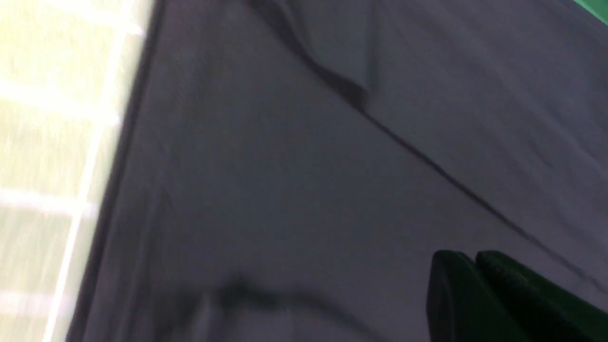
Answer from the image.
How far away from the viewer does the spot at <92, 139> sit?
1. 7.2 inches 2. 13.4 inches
1
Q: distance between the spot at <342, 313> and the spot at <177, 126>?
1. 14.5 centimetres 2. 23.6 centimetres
1
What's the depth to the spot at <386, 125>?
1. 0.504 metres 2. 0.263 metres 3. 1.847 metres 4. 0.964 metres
2
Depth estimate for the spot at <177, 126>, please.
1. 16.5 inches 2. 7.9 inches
2
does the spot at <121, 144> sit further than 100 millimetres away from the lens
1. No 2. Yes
2
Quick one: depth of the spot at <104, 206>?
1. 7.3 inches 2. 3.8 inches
1
